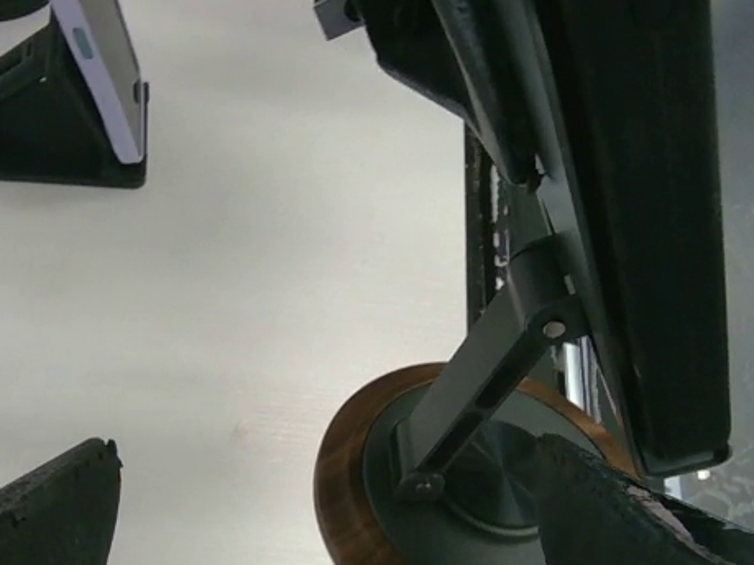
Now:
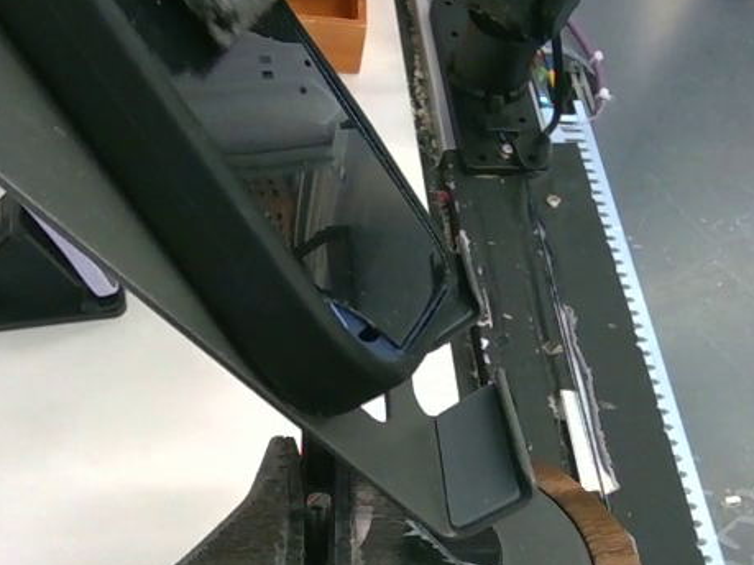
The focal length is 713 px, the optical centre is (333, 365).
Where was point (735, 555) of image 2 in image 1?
hidden
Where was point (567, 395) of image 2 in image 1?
[568, 347]
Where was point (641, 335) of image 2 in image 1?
hidden
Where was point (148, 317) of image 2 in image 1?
[171, 197]
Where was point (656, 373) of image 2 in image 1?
hidden
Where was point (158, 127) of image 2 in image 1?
moved
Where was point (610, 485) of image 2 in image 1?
hidden
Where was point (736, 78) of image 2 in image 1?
out of view
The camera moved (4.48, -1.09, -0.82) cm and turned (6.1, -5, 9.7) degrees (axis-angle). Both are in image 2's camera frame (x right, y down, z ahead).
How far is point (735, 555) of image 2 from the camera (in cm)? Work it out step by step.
In image 1: hidden, so can't triangulate
Depth by eye ≈ 43.0 cm
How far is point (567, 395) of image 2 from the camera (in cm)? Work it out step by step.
In image 1: (568, 347)
Lens distortion: small
Corrected for the turn = (568, 347) rotated by (-6.1, 5, -9.7) degrees = (639, 377)
Shift in x = 639 - 567 = 72 px
Pixels from centre = 639 - 333 = 306 px
Depth = (focal length * move right - pixels from centre * move ahead) / shift = (713 * 4.48 - 306 * (-0.82)) / 72 = (3194.24 - (-250.92)) / 72 = 3445.16 / 72 = 47.8 cm
